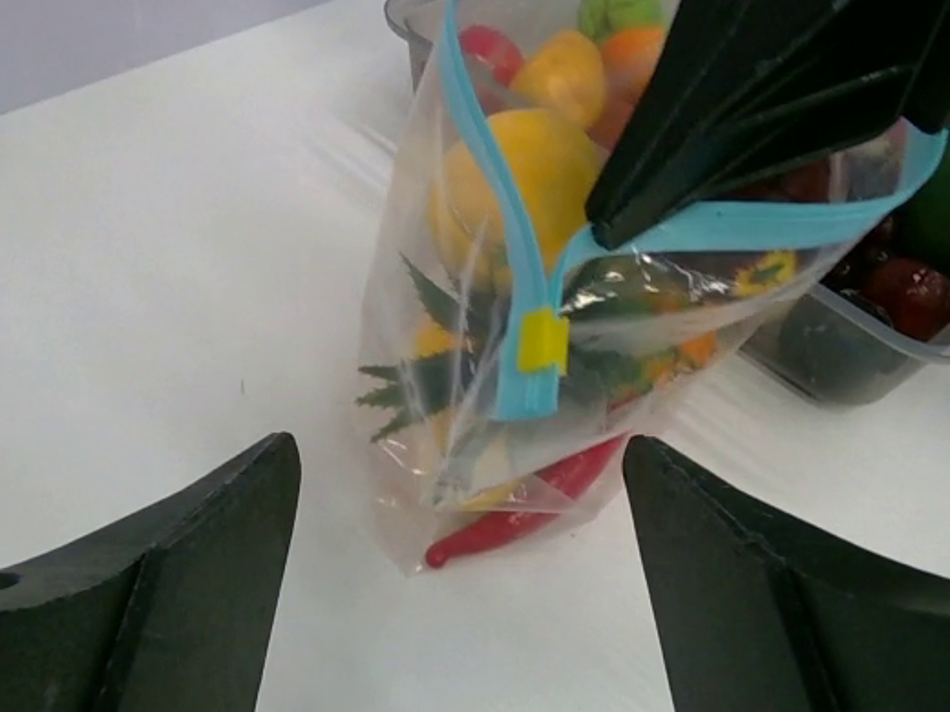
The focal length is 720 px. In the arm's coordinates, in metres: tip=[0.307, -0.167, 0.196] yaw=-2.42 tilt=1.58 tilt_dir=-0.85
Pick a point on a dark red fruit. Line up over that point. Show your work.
Dark red fruit: pixel (916, 294)
Where the gripper would land: (427, 707)
Offset right in the picture: about 0.262 m
Offset up in the picture: about 0.209 m
Picture right, in the arm's axes = (cos(yaw), sin(yaw)) = (cos(-2.42), sin(-2.42)) = (-0.751, -0.661)
Picture up, in the arm's axes = (-sin(yaw), cos(yaw)) = (0.661, -0.751)
Move = offset right * picture right + offset up * picture up = 0.262 * (-0.751, -0.661) + 0.209 * (0.661, -0.751) = (-0.059, -0.330) m
New position = tip + move = (0.307, -0.167) + (-0.059, -0.330) = (0.248, -0.497) m
Length of the move = sqrt((-0.059)^2 + (-0.330)^2) = 0.335 m
Already lined up (within 0.02 m)? 0.335 >= 0.02, so no
